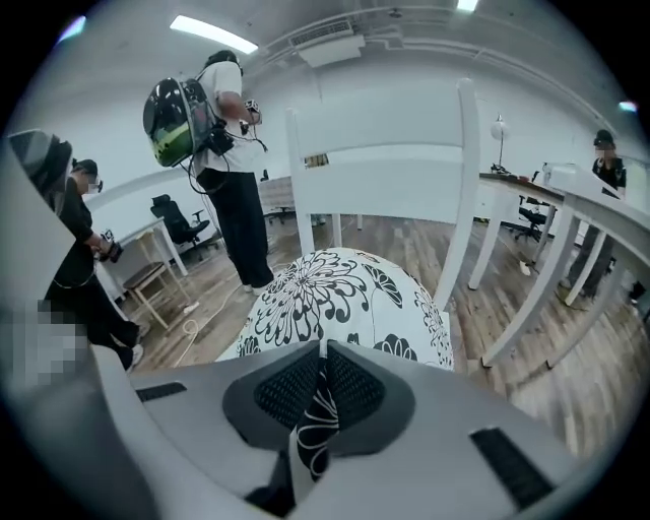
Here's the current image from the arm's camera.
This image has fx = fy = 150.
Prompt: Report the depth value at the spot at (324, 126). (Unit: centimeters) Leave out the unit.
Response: 22.5

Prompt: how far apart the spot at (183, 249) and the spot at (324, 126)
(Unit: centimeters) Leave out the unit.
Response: 298.4

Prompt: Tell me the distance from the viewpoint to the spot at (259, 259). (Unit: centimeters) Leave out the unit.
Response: 96.0

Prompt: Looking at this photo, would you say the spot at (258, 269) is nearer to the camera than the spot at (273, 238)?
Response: Yes

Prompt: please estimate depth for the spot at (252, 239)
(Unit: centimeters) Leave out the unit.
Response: 87.3

